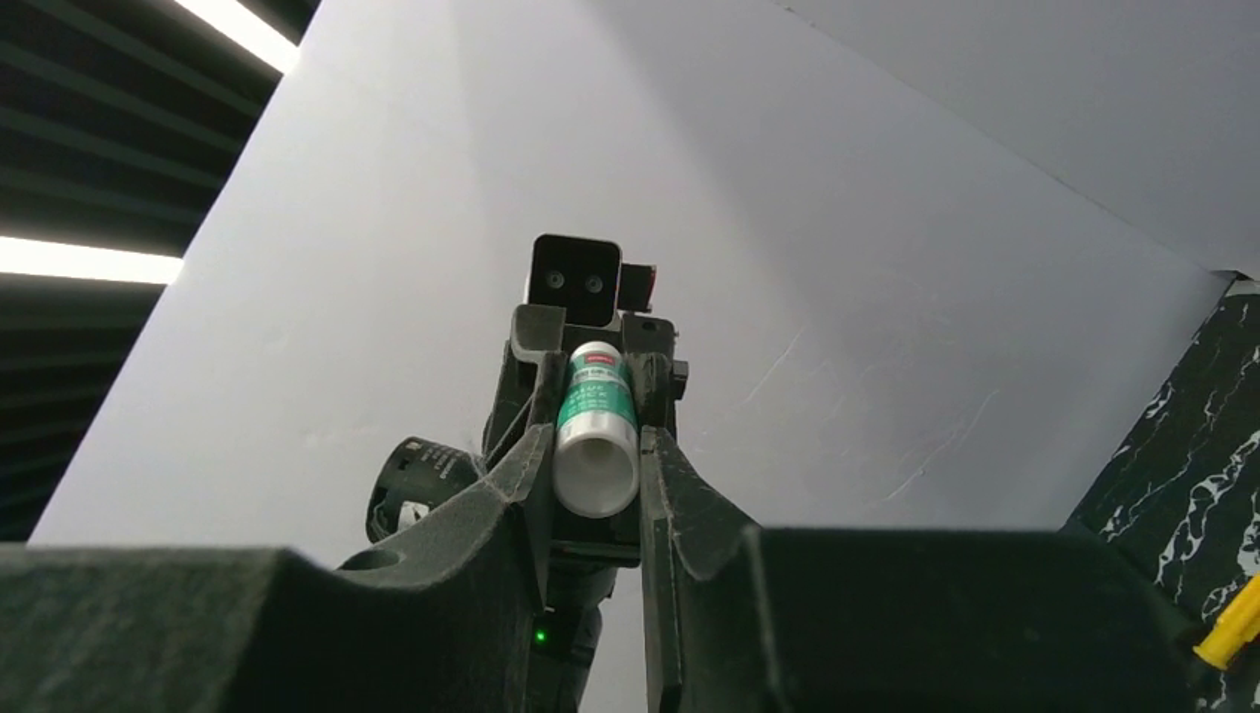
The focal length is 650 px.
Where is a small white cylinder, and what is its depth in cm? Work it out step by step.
Pixel: (596, 437)
Edge pixels: (557, 430), (636, 430)
Span in pixels = 636 - 557 = 79 px
True span ≈ 1.7 cm
Depth = focal length · true span / span in pixels = 650 · 1.7 / 79 = 14.0 cm
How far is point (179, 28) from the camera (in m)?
1.96
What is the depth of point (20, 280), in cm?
196.3
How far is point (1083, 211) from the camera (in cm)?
66.2
